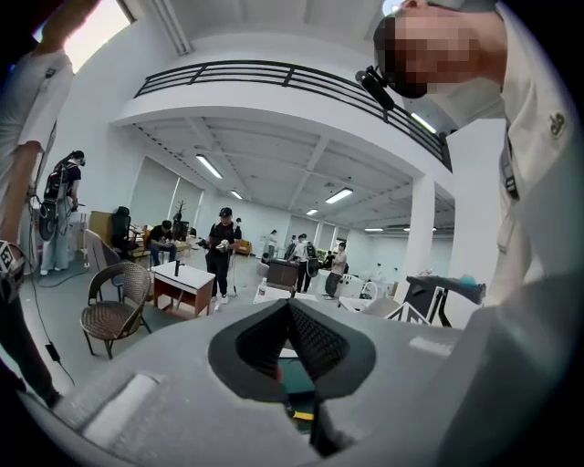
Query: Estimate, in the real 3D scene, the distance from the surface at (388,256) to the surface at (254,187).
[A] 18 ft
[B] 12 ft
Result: A
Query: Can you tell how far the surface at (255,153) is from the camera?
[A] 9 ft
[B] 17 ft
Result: A
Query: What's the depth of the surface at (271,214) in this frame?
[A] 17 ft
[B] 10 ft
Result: A
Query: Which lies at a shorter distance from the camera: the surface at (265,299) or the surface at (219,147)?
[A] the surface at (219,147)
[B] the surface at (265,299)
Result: B
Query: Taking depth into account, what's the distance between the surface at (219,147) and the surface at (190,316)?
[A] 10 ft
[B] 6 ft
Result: A
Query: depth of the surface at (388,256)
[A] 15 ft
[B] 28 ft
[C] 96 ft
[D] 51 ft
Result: A
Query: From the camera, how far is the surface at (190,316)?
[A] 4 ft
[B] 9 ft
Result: A
